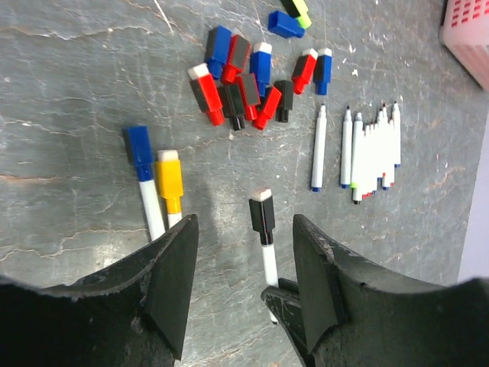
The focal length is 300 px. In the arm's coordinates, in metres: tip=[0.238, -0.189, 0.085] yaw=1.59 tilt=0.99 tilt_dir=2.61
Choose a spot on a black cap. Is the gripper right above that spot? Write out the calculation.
Black cap: pixel (261, 214)
Going straight down, the gripper lands at: (183, 205)
Gap right in the image ~ 0.038 m
Gap up in the image ~ -0.006 m
Image right, in the arm's axes = (cos(yaw), sin(yaw)) = (cos(1.59), sin(1.59)) = (-0.019, 1.000)
Image up, in the arm's axes = (-sin(yaw), cos(yaw)) = (-1.000, -0.019)
Move = gap right * image right + gap up * image up = 0.038 * (-0.019, 1.000) + (-0.006) * (-1.000, -0.019) = (0.005, 0.038) m
Target = tip + move = (0.238, -0.189) + (0.005, 0.038) = (0.243, -0.151) m
Length of the move = sqrt(0.005**2 + 0.038**2) = 0.038 m
Lined up (within 0.02 m)? 0.038 >= 0.02, so no
